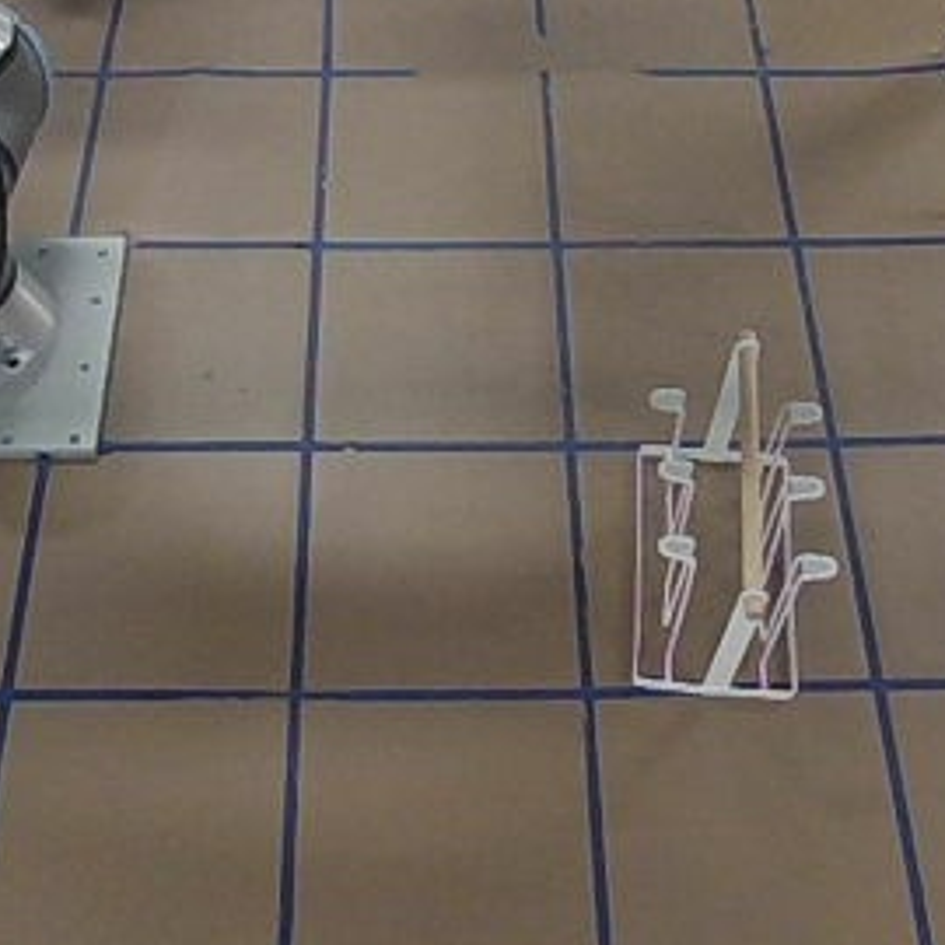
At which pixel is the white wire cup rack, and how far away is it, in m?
(708, 582), 1.105 m
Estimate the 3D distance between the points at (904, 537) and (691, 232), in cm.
38.2
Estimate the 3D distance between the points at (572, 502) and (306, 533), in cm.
23.8
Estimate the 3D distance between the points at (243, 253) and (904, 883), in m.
0.83
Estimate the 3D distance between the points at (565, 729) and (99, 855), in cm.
37.9
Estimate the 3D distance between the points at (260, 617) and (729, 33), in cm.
86.4
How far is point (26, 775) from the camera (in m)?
1.03
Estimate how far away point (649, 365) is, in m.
1.22
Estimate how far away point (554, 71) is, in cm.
142.5
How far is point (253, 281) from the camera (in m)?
1.27
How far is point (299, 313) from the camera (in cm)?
126.0
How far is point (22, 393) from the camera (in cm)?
119.3
